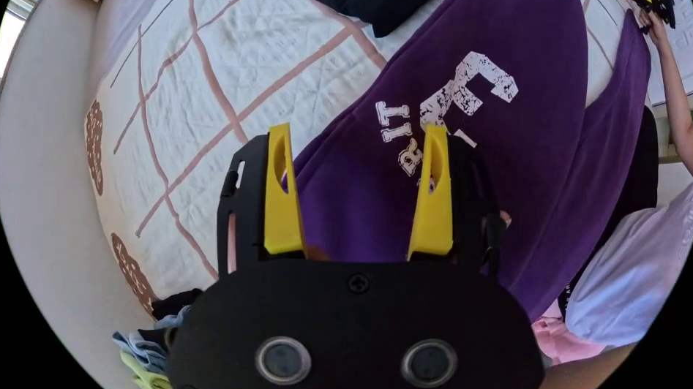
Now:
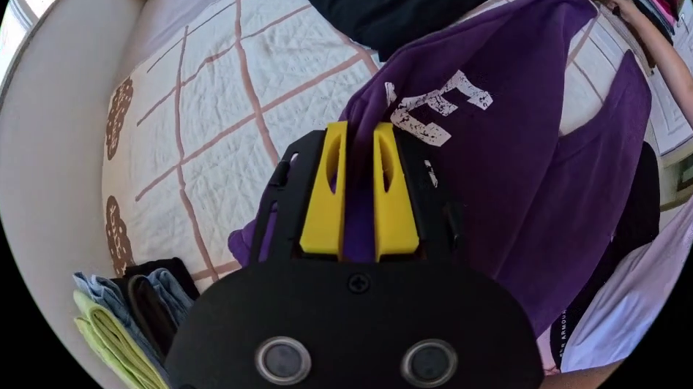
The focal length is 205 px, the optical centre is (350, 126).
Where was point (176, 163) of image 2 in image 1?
[163, 192]
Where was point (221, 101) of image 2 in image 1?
[190, 112]
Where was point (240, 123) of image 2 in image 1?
[217, 138]
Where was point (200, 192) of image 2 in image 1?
[196, 222]
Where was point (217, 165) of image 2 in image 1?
[205, 190]
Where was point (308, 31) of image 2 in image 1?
[276, 6]
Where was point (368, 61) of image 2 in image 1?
[359, 36]
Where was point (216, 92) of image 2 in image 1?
[182, 102]
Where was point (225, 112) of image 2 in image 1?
[197, 127]
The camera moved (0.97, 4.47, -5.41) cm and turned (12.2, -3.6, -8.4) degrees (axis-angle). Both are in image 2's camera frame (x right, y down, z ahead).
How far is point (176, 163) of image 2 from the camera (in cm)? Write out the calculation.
Same point in image 1: (163, 192)
Lens distortion: too large to triangulate
Depth ~ 28.5 cm
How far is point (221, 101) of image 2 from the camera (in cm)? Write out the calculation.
Same point in image 1: (190, 112)
Lens distortion: too large to triangulate
Depth ~ 31.5 cm
